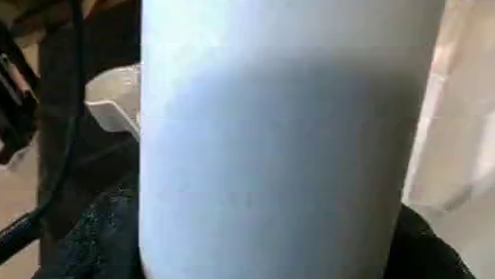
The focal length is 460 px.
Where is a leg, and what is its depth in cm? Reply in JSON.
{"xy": [286, 167], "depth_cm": 5.8}
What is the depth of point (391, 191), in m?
0.065
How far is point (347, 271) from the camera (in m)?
0.066
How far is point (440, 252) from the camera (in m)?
0.077
